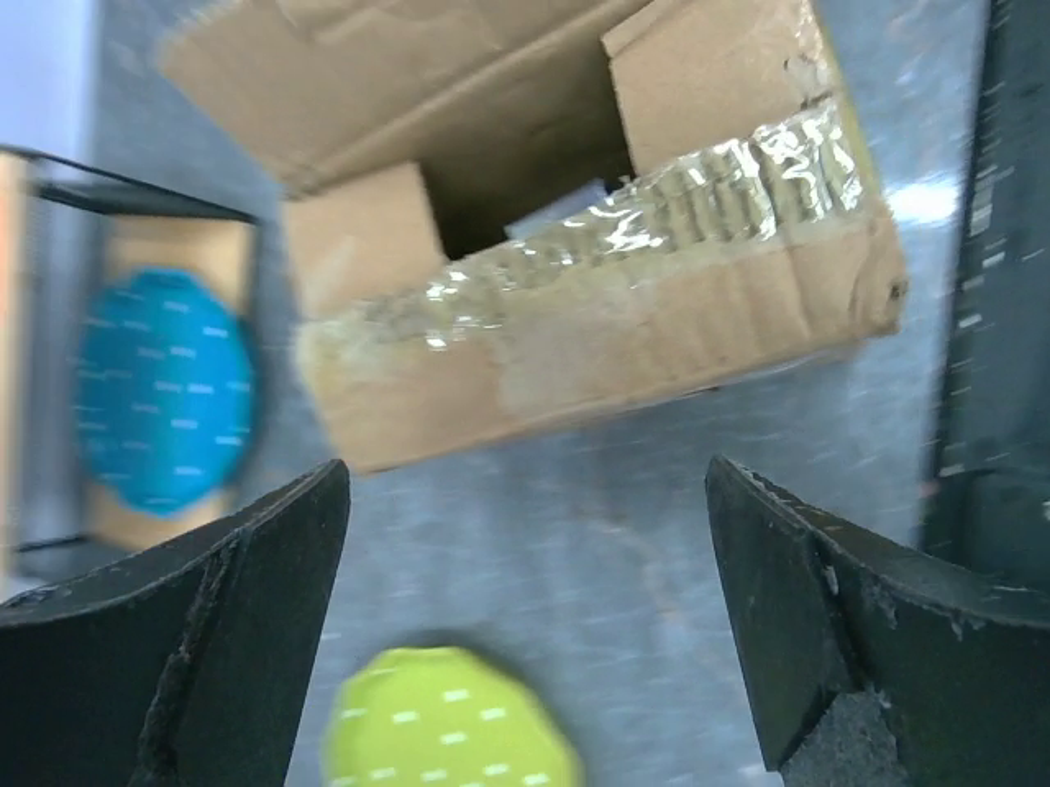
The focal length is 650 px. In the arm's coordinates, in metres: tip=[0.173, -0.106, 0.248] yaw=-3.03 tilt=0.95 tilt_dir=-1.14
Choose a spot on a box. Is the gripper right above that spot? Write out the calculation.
Box: at (578, 323)
Where the gripper would land: (702, 429)
Offset right in the image: about 0.003 m
Offset up in the image: about 0.038 m
Image right, in the arm's axes = (cos(yaw), sin(yaw)) = (cos(-3.03), sin(-3.03)) = (-0.994, -0.111)
Image up, in the arm's axes = (-sin(yaw), cos(yaw)) = (0.111, -0.994)
Move = offset right * image right + offset up * image up = 0.003 * (-0.994, -0.111) + 0.038 * (0.111, -0.994) = (0.001, -0.038) m
New position = tip + move = (0.173, -0.106) + (0.001, -0.038) = (0.174, -0.144) m
Length of the move = sqrt(0.001^2 + (-0.038)^2) = 0.038 m
Lined up (within 0.02 m)? 0.038 >= 0.02, so no
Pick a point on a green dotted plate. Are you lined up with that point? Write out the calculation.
Green dotted plate: at (429, 714)
Where the gripper would land: (702, 429)
Offset right in the image: about -0.183 m
Offset up in the image: about -0.198 m
Image right, in the arm's axes = (cos(yaw), sin(yaw)) = (cos(-3.03), sin(-3.03)) = (-0.994, -0.111)
Image up, in the arm's axes = (-sin(yaw), cos(yaw)) = (0.111, -0.994)
Move = offset right * image right + offset up * image up = -0.183 * (-0.994, -0.111) + (-0.198) * (0.111, -0.994) = (0.160, 0.217) m
New position = tip + move = (0.173, -0.106) + (0.160, 0.217) = (0.333, 0.111) m
Length of the move = sqrt(0.160^2 + 0.217^2) = 0.270 m
Lined up (within 0.02 m)? 0.270 >= 0.02, so no
